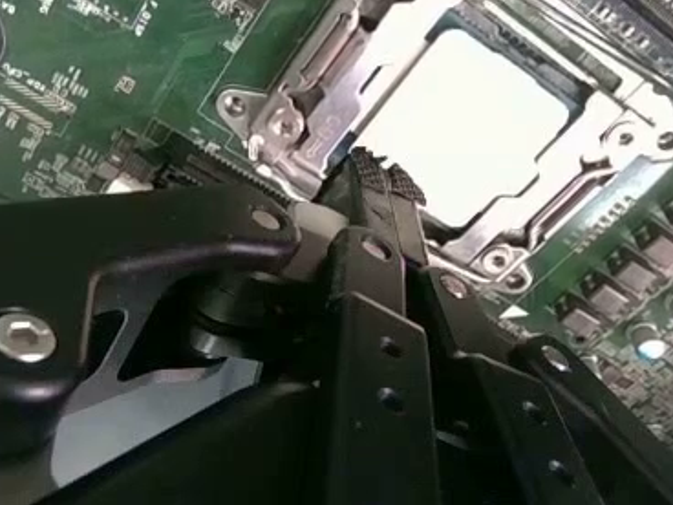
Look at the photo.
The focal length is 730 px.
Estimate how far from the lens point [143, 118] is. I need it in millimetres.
Roughly 185 mm.
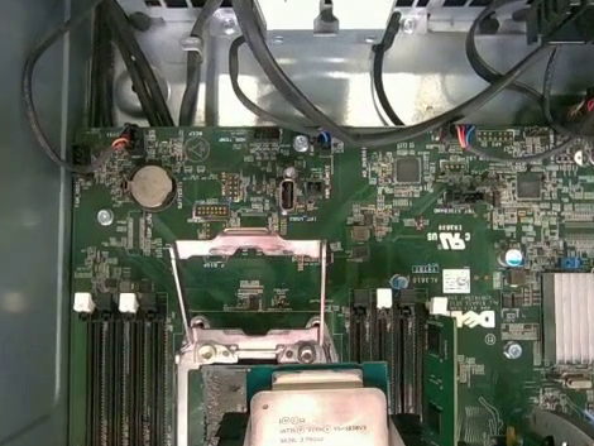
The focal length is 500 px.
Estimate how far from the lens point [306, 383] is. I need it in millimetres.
Roughly 157 mm.
